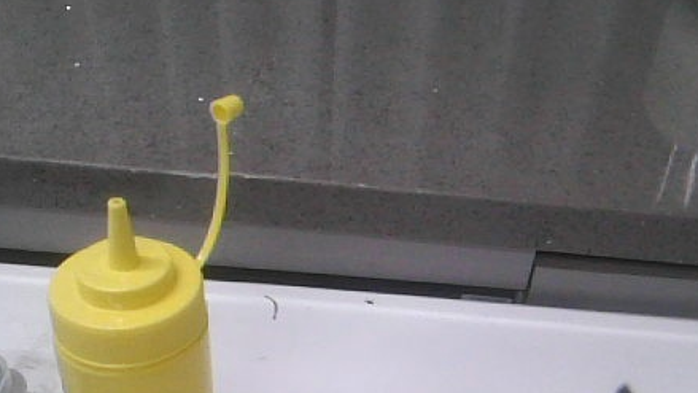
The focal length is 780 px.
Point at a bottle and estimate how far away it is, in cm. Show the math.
Location: (129, 312)
Endpoints: (52, 323), (206, 332)
Size in the image = √((206 - 52)² + (332 - 323)²) = 154 px
Real size ≈ 5.9 cm
Depth = focal length × real size / size in the image = 780 × 5.9 / 154 = 29.9 cm
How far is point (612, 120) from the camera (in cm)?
63.0
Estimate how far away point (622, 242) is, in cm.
53.5
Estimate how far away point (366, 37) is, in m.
0.737
